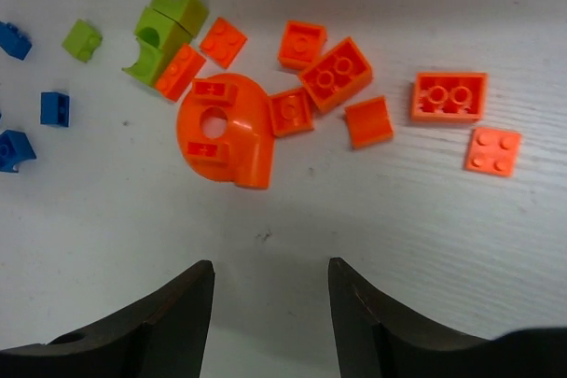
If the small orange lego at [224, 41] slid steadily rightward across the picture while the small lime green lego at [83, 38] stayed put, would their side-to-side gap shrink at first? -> no
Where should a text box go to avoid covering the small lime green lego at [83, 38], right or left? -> right
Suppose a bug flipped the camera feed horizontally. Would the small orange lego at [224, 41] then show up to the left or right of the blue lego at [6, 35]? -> left
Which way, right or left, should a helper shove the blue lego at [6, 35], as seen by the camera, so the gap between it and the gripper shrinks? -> right
